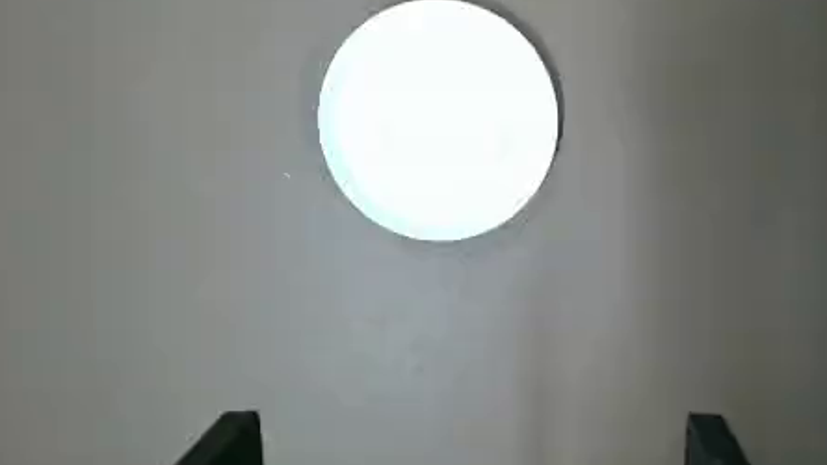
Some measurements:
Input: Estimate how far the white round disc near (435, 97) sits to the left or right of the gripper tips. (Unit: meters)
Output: 0.062 to the left
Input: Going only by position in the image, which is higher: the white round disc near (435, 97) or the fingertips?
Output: the white round disc near (435, 97)
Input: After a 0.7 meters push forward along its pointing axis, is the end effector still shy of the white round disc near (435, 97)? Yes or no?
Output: no
